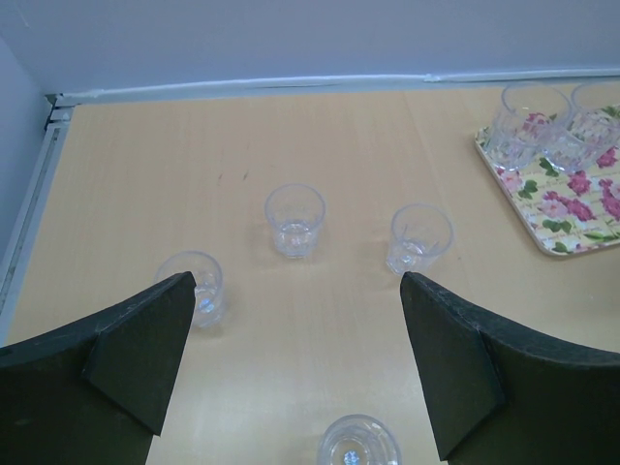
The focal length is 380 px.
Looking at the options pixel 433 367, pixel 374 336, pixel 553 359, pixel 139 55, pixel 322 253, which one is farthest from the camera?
pixel 139 55

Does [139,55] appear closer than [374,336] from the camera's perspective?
No

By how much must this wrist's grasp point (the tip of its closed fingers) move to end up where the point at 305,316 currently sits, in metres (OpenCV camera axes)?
(-0.002, 0.068, 0.260)

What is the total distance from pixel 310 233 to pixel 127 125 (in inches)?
13.23

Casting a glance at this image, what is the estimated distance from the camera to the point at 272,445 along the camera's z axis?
0.347 metres

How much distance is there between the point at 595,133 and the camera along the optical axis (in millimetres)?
523

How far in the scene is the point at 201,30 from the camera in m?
0.531

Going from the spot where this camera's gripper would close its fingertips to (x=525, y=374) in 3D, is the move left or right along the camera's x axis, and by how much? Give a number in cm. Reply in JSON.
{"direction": "right", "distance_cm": 4.2}

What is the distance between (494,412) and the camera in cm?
7.6

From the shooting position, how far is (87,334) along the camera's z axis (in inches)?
3.37

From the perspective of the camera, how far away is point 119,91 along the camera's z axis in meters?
0.593

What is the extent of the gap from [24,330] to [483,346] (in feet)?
1.526

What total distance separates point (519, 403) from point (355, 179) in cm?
45.4

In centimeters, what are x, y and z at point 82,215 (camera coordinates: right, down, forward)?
(-28.5, -2.8, 46.6)

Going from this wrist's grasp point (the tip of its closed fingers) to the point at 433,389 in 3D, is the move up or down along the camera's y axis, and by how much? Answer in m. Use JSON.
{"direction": "down", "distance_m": 0.030}

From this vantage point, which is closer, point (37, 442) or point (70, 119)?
point (37, 442)

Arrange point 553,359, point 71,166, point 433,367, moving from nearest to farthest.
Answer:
point 553,359, point 433,367, point 71,166

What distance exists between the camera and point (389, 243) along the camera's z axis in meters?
0.429

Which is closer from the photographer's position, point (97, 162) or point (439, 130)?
point (97, 162)

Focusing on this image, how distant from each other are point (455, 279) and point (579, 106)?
401 millimetres

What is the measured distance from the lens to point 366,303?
41.9cm

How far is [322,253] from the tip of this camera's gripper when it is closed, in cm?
30.1

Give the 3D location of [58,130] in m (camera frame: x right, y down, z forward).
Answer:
(-0.377, -0.160, 0.556)

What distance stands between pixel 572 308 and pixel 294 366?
12.50 inches

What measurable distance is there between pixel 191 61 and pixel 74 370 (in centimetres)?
59.2

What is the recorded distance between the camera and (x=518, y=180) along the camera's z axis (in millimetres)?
512

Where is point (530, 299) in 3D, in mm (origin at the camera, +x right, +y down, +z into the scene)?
(247, 70, 427)
